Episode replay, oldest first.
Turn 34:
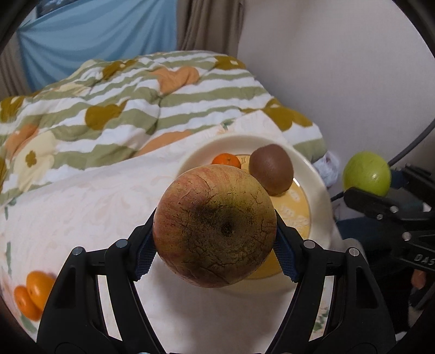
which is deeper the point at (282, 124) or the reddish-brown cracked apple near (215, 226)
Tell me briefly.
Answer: The point at (282, 124) is further.
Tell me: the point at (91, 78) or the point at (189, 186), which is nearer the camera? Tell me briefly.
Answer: The point at (189, 186) is in front.
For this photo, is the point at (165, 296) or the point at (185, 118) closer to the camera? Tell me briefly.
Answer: The point at (165, 296), it seems.
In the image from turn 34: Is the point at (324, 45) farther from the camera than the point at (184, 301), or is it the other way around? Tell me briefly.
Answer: My answer is the point at (324, 45).
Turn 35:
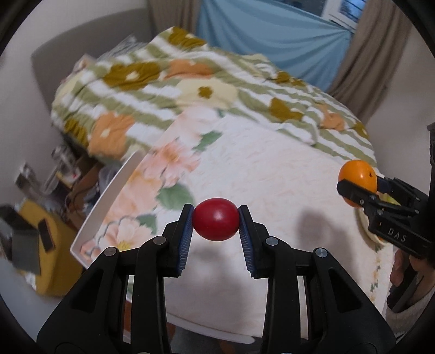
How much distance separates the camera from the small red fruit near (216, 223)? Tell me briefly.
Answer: The small red fruit near (216, 223) sits about 10.2 centimetres away.
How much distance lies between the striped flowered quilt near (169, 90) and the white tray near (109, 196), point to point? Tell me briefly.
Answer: Roughly 62.4 centimetres.
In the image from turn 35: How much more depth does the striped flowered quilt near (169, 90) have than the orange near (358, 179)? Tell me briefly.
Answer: The striped flowered quilt near (169, 90) sits 55.3 centimetres further back.
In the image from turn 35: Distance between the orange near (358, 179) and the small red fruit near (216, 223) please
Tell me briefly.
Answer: Best guess: 16.3 centimetres.
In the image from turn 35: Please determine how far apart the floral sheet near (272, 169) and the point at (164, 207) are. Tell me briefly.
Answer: Best guess: 20.5 centimetres.
